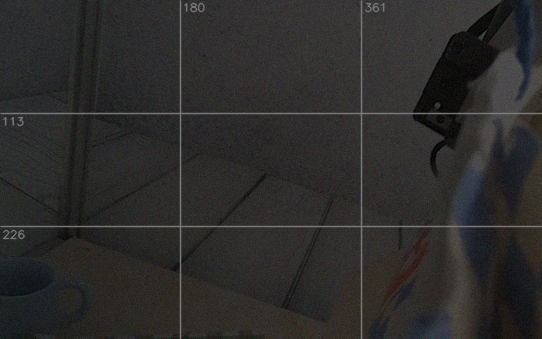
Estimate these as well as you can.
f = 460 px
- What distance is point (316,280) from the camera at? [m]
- roughly 0.855 m
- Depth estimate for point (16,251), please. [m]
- roughly 0.842 m
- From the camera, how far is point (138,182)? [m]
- roughly 0.894 m
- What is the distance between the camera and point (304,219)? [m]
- roughly 0.836 m
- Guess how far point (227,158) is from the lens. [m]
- roughly 0.845 m
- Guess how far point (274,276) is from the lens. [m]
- roughly 0.871 m
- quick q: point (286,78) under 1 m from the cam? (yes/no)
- yes
